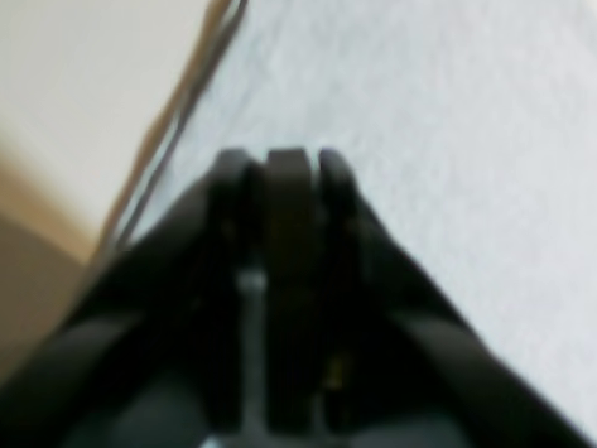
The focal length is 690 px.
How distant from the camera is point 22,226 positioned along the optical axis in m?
0.165

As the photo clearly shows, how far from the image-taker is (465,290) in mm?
269

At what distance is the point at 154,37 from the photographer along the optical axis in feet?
0.659

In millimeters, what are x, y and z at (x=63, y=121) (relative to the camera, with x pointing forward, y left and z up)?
(178, 62, 27)

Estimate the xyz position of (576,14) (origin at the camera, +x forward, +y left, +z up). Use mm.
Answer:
(371, -148, 112)

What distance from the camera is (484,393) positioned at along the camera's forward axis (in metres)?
0.071

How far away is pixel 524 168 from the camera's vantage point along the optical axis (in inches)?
12.26

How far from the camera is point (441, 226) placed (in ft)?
0.872

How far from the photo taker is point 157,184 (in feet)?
0.624

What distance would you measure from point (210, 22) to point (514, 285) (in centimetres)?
16.6

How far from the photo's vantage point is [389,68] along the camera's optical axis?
26.5 centimetres

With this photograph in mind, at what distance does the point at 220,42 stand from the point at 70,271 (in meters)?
0.089

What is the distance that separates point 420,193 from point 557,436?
0.655 ft

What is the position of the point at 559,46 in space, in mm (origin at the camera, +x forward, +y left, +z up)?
(353, -132, 90)

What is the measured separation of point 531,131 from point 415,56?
8.0 centimetres

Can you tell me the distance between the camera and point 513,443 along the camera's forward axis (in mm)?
64

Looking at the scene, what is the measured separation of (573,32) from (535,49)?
44 millimetres
